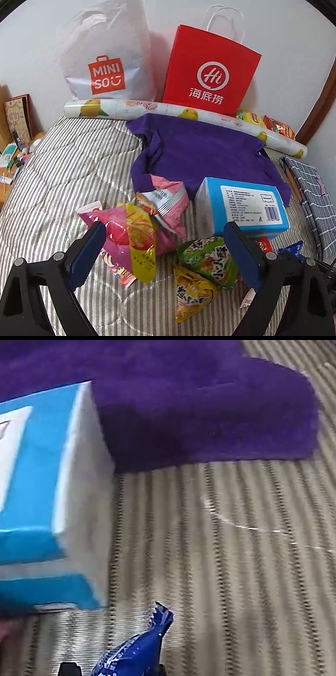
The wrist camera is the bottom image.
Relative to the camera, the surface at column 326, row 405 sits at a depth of 0.232 m.
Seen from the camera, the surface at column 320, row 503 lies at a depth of 0.179 m.
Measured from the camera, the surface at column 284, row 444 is 0.199 m away.
